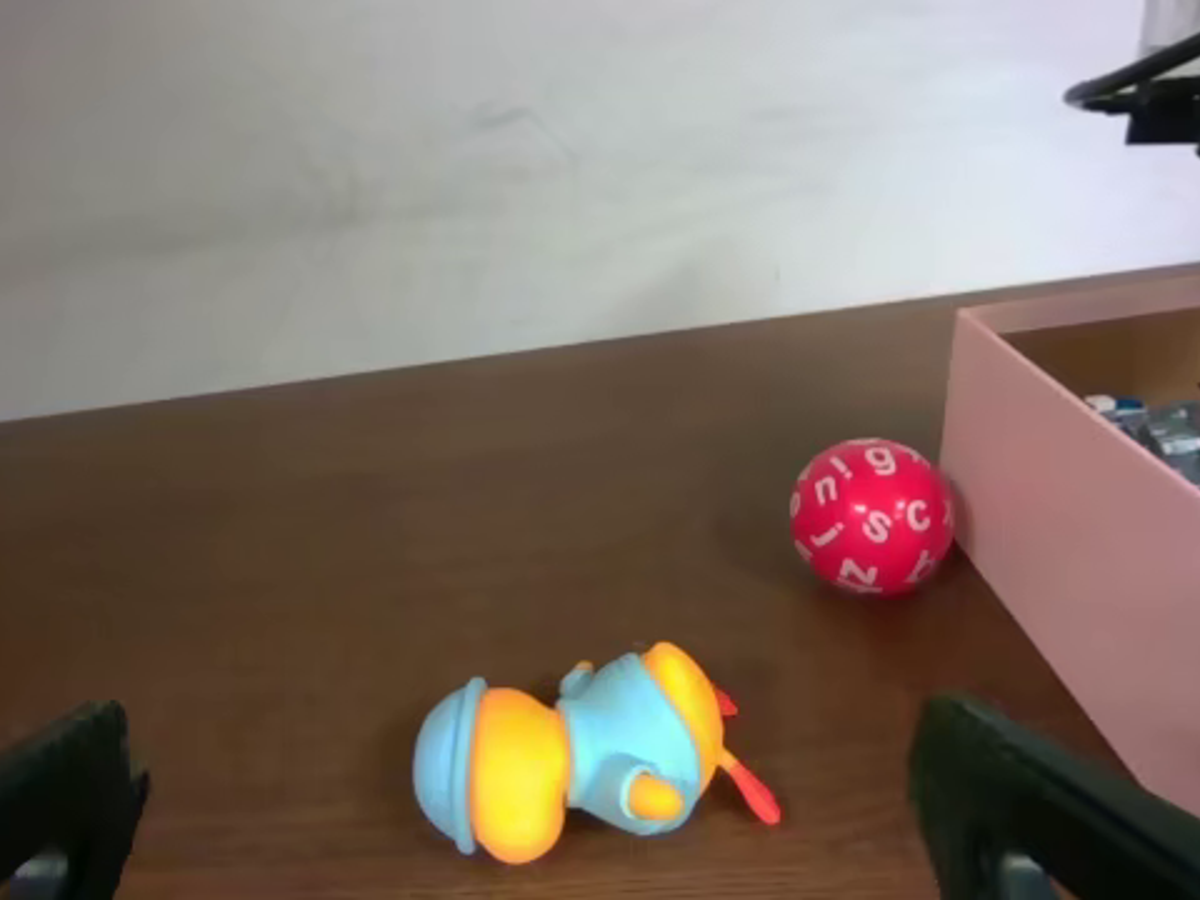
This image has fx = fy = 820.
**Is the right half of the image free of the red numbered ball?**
no

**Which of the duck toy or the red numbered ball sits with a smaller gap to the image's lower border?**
the duck toy

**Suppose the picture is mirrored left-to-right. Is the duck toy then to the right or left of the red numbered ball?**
right

